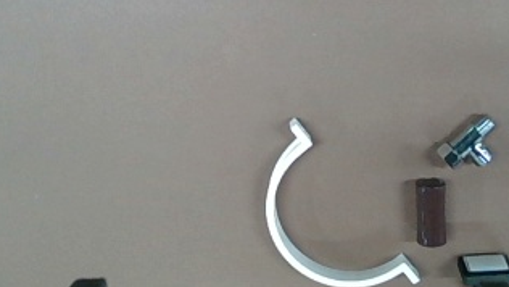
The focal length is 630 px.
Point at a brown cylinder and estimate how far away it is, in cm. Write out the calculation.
Position in the image: (429, 187)
Edge pixels: (430, 178), (430, 245)
Apparent size = 245 - 178 = 67 px
Real size ≈ 6.5 cm
Depth = focal length × real size / apparent size = 630 × 6.5 / 67 = 61.1 cm
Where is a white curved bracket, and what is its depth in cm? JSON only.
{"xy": [347, 279], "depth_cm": 61.0}
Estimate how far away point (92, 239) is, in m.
0.62
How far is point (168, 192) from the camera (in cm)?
61.3
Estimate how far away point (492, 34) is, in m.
0.60
